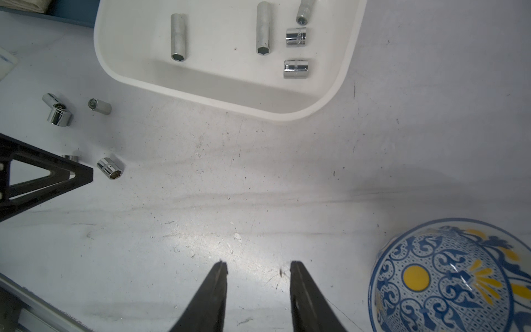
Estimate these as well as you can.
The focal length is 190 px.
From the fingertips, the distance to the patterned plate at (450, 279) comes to 19.8 cm.
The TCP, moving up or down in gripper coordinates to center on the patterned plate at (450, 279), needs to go 7.6 cm down.
